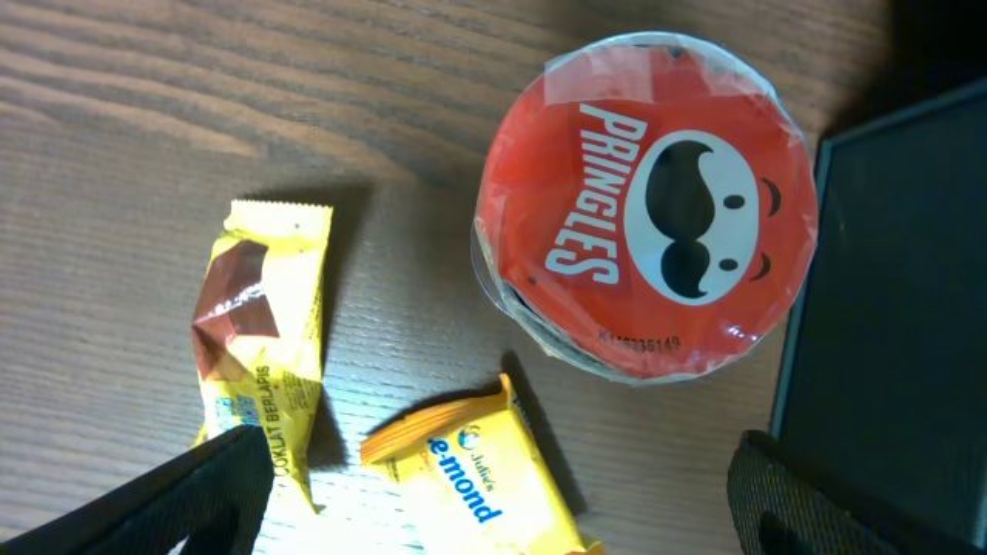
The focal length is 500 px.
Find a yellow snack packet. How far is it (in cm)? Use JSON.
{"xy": [258, 309], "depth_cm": 16.4}
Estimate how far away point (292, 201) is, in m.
0.190
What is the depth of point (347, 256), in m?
0.192
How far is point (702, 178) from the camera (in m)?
0.102
